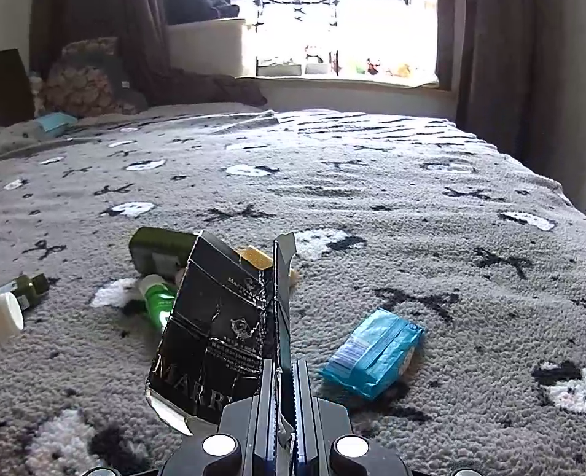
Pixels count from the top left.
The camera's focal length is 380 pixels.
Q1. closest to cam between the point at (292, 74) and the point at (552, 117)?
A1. The point at (552, 117).

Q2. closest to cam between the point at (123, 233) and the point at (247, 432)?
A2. The point at (247, 432).

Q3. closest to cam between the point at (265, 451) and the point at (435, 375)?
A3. The point at (265, 451).

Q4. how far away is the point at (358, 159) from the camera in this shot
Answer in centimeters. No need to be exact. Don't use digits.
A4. Seventy-three centimetres.

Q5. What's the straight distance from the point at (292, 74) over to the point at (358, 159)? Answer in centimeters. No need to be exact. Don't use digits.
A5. One hundred thirty centimetres.

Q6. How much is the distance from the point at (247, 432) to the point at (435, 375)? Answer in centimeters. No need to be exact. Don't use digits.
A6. Twenty-one centimetres.

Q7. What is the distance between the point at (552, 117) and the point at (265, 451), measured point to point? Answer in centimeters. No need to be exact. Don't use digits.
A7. One hundred ninety-five centimetres.

